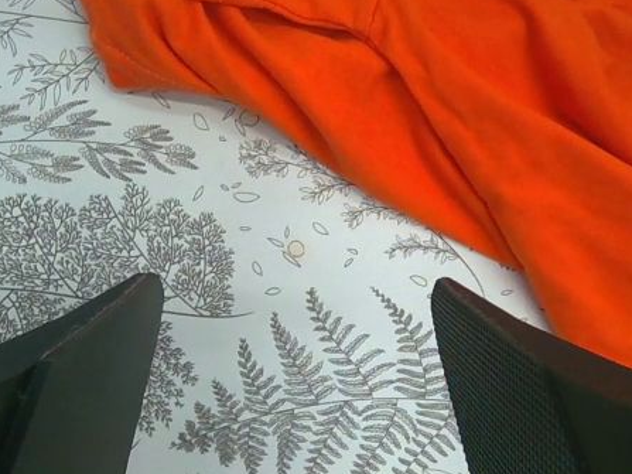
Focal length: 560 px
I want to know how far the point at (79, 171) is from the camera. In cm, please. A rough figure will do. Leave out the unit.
23
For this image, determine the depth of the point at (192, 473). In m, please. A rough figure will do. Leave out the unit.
0.24
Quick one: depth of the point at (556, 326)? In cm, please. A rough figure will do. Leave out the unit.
26
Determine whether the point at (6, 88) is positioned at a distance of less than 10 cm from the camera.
nope
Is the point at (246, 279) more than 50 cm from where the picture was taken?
nope
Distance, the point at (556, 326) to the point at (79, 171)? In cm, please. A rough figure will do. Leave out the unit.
22
